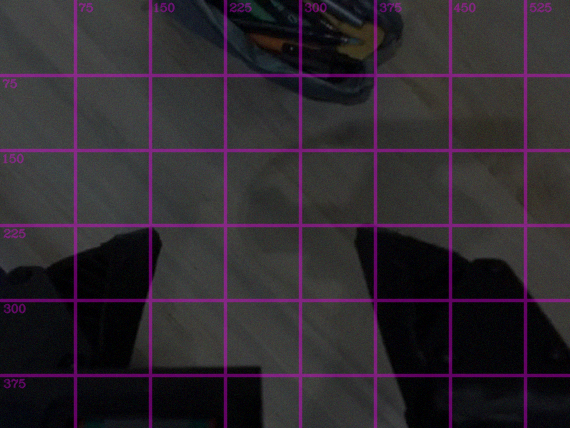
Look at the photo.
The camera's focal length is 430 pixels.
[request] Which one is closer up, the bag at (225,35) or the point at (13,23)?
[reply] The bag at (225,35)
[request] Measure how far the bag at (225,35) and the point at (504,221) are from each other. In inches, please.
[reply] 11.7 inches
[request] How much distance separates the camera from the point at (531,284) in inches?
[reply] 16.7 inches
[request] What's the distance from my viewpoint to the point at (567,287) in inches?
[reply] 16.5 inches
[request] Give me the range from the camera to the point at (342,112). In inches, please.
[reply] 16.1 inches
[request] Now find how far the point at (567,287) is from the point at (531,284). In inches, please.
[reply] 1.2 inches
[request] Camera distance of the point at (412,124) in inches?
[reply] 15.9 inches
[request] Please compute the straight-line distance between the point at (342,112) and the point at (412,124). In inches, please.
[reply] 2.5 inches
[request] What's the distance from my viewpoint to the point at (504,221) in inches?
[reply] 16.3 inches
